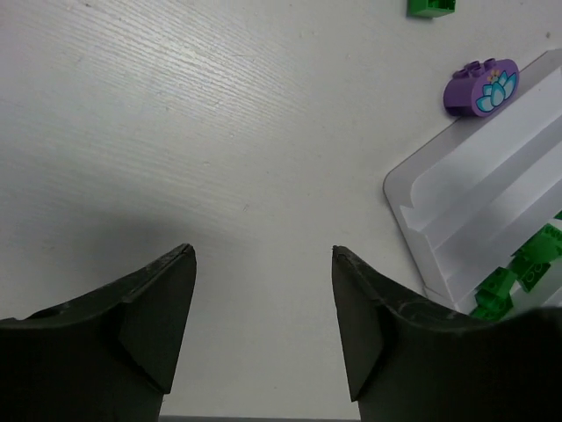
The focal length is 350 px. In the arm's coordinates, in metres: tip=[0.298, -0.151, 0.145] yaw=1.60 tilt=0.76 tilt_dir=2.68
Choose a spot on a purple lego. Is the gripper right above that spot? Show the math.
Purple lego: pixel (483, 87)
Where the gripper would land: (198, 198)
Gap right in the image ≈ 0.253 m
Gap up in the image ≈ 0.090 m
Image right, in the arm's axes = (cos(yaw), sin(yaw)) = (cos(1.60), sin(1.60)) = (-0.029, 1.000)
Image up, in the arm's axes = (-sin(yaw), cos(yaw)) = (-1.000, -0.029)
Move = gap right · image right + gap up · image up = 0.253 · (-0.029, 1.000) + 0.090 · (-1.000, -0.029) = (-0.097, 0.250) m
New position = tip + move = (0.298, -0.151) + (-0.097, 0.250) = (0.201, 0.099) m
Length of the move = √((-0.097)² + 0.250²) = 0.268 m
Lined up (within 0.02 m)? 0.268 ≥ 0.02, so no
